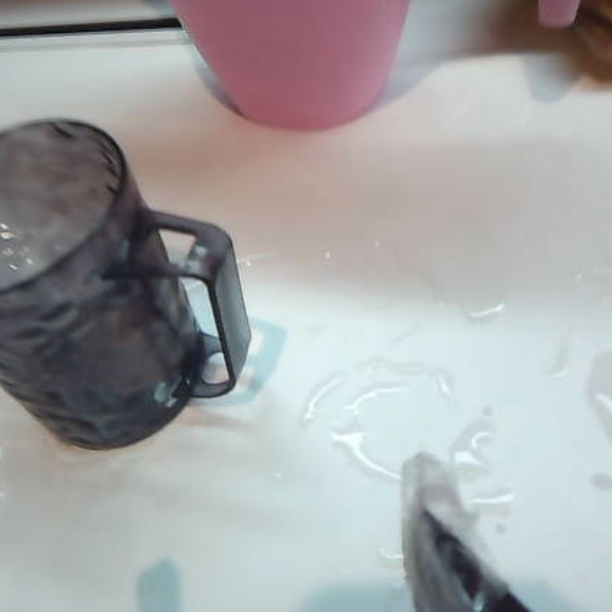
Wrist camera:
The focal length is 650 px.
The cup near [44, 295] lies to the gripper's left.
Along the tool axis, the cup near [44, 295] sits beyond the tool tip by 8.4 cm.
